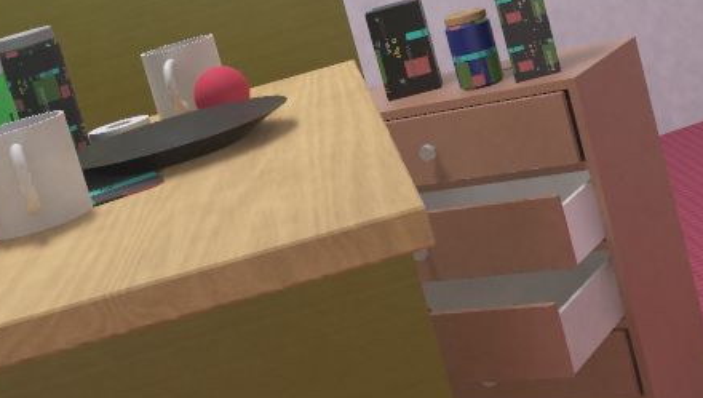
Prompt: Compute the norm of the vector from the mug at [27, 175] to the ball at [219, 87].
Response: 0.40m

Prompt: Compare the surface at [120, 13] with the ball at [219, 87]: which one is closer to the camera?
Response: the ball at [219, 87]

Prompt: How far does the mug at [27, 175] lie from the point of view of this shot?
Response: 1.08m

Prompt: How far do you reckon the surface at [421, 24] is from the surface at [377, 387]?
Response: 0.70m

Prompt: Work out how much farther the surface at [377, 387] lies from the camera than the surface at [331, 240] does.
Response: 1.12m

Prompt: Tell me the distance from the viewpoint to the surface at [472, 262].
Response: 2.18m

